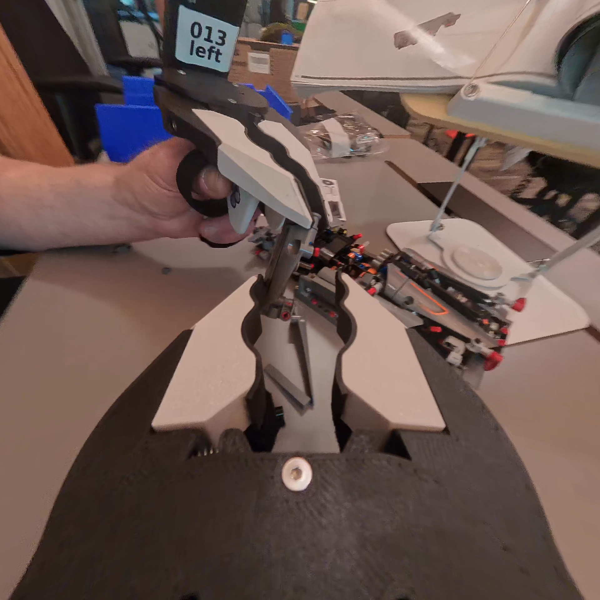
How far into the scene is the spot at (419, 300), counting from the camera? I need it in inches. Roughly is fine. 8
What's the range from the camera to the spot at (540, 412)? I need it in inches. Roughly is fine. 9
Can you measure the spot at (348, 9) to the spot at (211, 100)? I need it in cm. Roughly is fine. 23
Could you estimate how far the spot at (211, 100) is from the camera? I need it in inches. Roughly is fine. 6
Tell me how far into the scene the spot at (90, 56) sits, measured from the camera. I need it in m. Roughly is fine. 3.92
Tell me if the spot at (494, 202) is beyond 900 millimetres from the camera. No.
